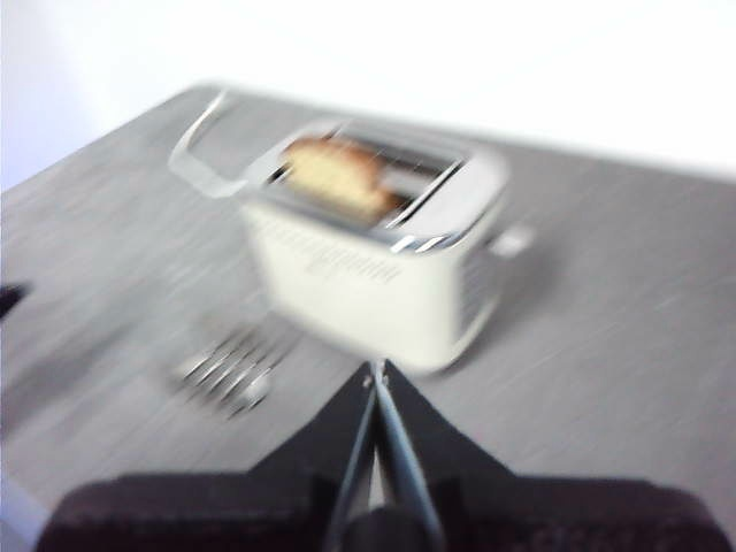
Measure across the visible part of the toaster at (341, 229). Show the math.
Actual size: about 23.4 cm
Edge pixels: (319, 335), (364, 124)
Size in the image = sqrt((364 - 319)^2 + (335 - 124)^2) = 216 px
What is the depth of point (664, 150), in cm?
74.0
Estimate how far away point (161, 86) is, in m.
1.19
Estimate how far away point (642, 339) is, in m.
0.54
